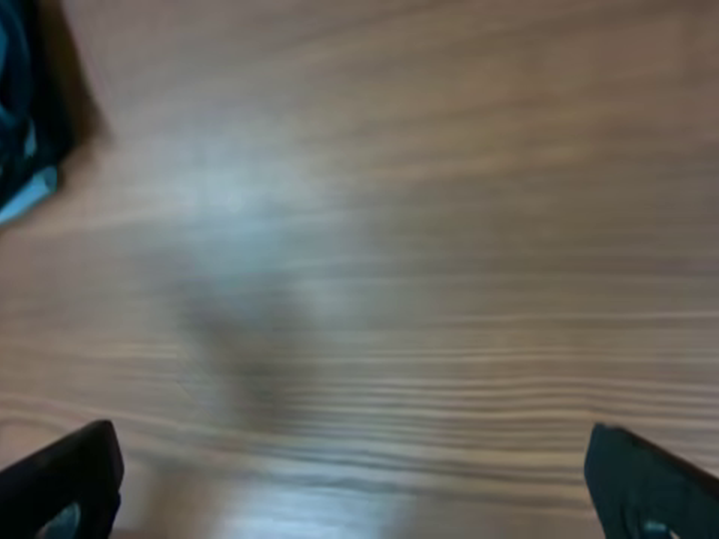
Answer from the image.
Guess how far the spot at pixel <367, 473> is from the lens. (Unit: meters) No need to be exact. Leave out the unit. 0.42
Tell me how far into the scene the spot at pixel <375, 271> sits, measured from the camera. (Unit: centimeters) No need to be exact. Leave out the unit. 43
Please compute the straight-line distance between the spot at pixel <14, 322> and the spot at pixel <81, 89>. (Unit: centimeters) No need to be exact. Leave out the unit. 30
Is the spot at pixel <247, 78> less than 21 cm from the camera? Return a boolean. false
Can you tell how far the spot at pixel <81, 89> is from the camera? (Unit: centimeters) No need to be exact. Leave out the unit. 60
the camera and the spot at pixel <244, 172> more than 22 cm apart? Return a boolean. true
